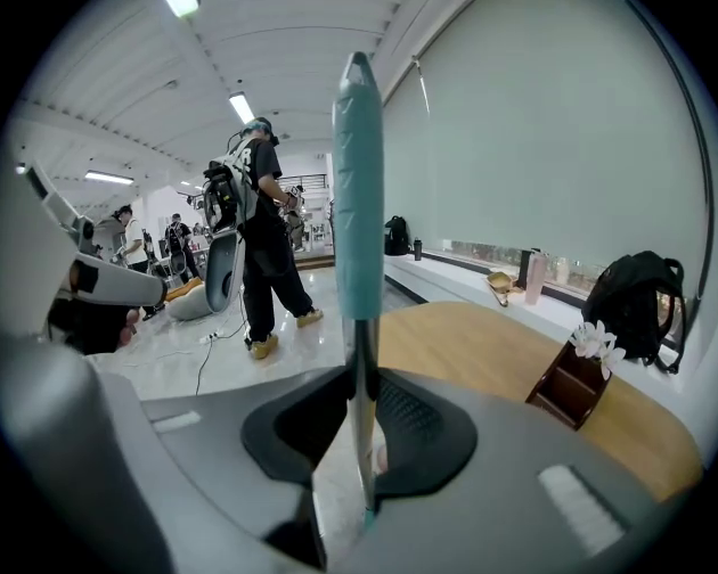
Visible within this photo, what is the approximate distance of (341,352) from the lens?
106.8cm

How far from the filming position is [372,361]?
0.093 metres

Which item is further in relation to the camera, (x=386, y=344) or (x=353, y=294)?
(x=386, y=344)

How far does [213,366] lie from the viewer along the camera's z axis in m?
0.926

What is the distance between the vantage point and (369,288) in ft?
0.257

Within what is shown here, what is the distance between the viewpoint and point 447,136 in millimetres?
982

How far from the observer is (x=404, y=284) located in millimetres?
1836

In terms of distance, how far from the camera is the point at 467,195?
1000 mm

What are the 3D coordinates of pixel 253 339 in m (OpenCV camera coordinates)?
(-0.716, 0.358, 1.046)

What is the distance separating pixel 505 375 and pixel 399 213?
210.6cm

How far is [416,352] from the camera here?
0.387 meters

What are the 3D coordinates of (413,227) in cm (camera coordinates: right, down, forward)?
(60.2, -67.1, 181.4)

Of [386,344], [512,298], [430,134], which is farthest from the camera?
[430,134]

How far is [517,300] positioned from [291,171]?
716.1 centimetres

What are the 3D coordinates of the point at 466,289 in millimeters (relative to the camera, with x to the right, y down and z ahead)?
(665, 18, 957)

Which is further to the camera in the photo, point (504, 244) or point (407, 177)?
point (407, 177)

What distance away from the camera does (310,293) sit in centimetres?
213.9

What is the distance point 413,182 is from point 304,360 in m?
1.893

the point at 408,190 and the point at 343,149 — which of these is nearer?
the point at 343,149

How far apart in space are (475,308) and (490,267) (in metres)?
0.765

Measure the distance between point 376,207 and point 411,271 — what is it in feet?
5.347

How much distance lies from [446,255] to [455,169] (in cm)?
77.5

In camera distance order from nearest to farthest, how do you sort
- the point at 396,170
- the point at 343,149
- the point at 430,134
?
the point at 343,149 → the point at 430,134 → the point at 396,170
